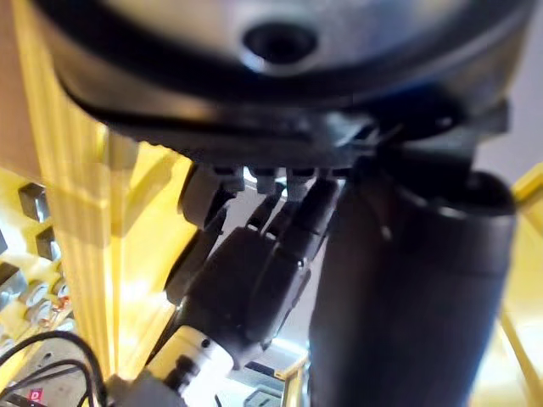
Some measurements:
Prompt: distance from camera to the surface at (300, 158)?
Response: Somewhere near 6.6 cm.

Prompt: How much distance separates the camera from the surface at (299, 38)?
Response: The camera is 4.3 cm from the surface at (299, 38).

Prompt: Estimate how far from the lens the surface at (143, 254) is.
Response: 27.1 cm or so.

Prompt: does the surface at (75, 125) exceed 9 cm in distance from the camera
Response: Yes

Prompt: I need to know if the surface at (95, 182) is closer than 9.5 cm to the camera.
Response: No

